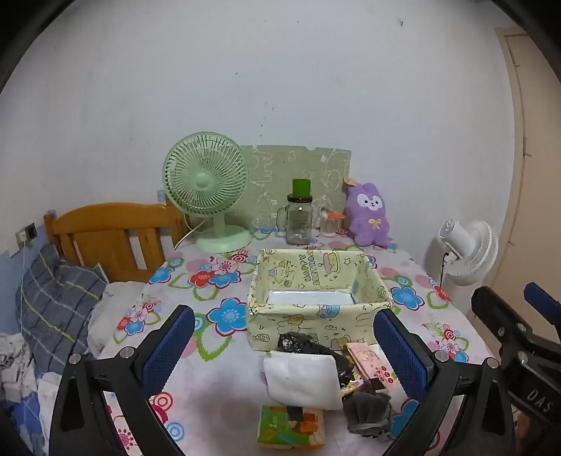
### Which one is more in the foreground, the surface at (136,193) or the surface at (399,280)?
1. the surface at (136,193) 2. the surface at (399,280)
2. the surface at (399,280)

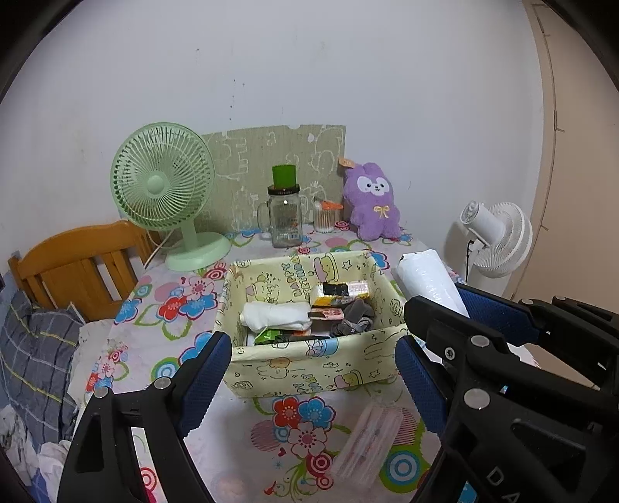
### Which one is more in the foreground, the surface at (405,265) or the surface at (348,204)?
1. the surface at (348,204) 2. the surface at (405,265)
2. the surface at (405,265)

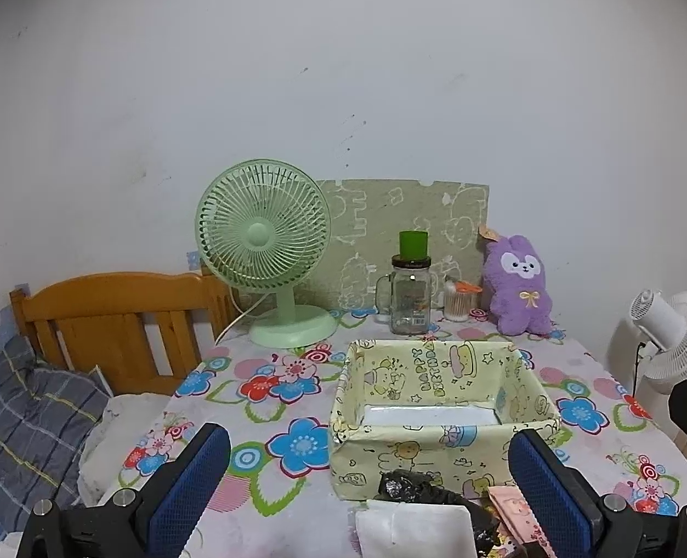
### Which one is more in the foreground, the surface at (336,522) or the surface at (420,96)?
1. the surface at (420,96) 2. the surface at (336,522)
2. the surface at (336,522)

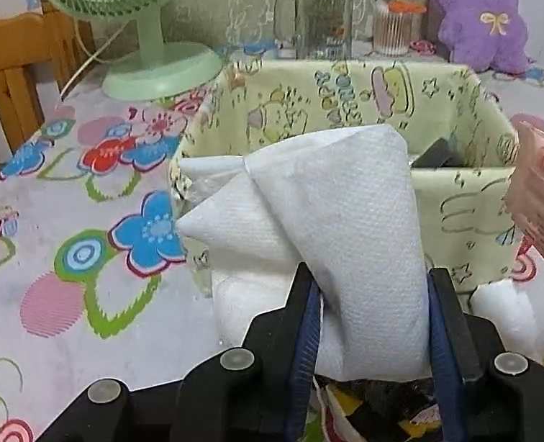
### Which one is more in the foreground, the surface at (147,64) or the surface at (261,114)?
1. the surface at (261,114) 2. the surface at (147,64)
1. the surface at (261,114)

